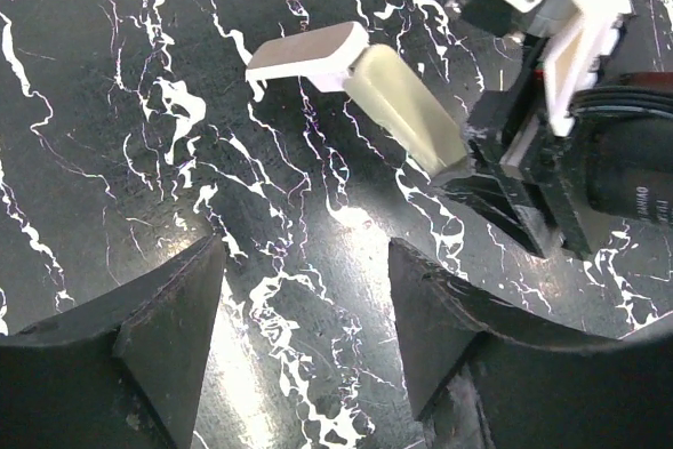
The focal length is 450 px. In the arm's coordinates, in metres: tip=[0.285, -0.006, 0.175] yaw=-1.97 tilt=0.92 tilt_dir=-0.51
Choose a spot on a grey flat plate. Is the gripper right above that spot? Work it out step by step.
Grey flat plate: at (305, 55)
Where the gripper would land: (271, 229)
Gap right in the picture ≈ 0.012 m
Gap up in the picture ≈ 0.096 m
Picture right, in the arm's axes = (cos(yaw), sin(yaw)) = (cos(-1.97), sin(-1.97)) = (-0.389, -0.921)
Picture up, in the arm's axes = (-sin(yaw), cos(yaw)) = (0.921, -0.389)
Move = gap right * picture right + gap up * picture up = 0.012 * (-0.389, -0.921) + 0.096 * (0.921, -0.389) = (0.084, -0.048) m
Target = tip + move = (0.285, -0.006) + (0.084, -0.048) = (0.369, -0.054) m
Length of the move = sqrt(0.084^2 + (-0.048)^2) = 0.097 m
Lined up (within 0.02 m)? 0.097 >= 0.02, so no
